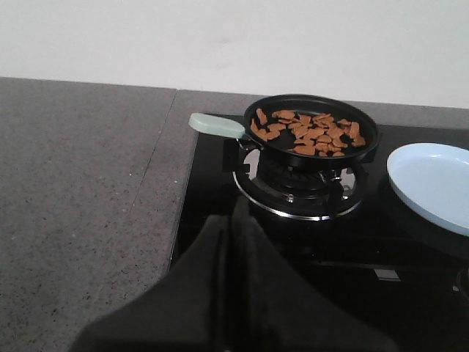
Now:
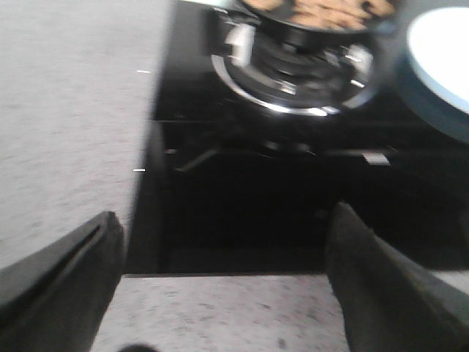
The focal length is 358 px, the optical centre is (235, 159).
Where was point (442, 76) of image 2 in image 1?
[415, 195]
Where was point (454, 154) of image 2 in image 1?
[429, 258]
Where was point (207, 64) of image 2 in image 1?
[228, 178]
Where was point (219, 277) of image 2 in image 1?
out of view
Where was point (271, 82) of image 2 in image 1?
[277, 193]
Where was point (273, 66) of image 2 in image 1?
[278, 181]
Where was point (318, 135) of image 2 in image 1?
[315, 237]
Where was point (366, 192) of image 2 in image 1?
[355, 285]
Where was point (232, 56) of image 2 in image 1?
[246, 173]
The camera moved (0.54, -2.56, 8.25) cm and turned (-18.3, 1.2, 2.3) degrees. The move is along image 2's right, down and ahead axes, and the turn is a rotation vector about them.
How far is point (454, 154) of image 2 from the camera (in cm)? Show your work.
Match in image 1: (429, 258)
Lens distortion: small
Without the rotation = (429, 258) rotated by (18.3, -1.2, -2.3) degrees = (415, 134)
Shift in x = 415 - 454 = -39 px
Pixels from centre = 415 - 235 = 180 px
Depth = (focal length × move right - pixels from centre × move ahead) / shift = (358 × 0.54 - 180 × 8.25) / (-39) = (193.32 - 1485) / (-39) = -1291.68 / (-39) = 33.1 cm
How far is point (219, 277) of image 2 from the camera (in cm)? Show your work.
Match in image 1: out of view, so can't triangulate
Depth by eye ≈ 24.9 cm
